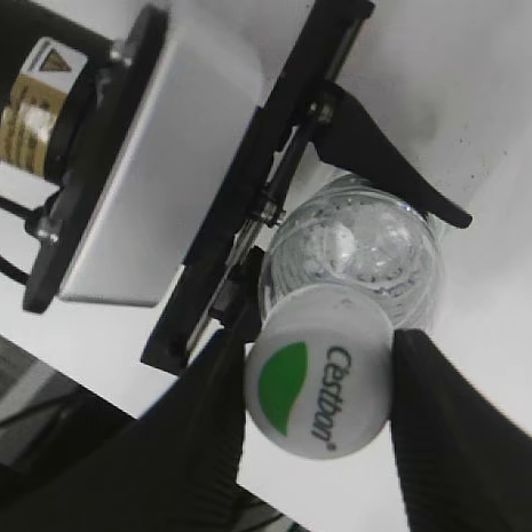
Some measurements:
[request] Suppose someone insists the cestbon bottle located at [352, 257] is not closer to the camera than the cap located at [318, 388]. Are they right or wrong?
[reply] right
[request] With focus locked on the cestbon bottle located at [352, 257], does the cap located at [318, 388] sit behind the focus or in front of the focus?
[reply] in front of the focus
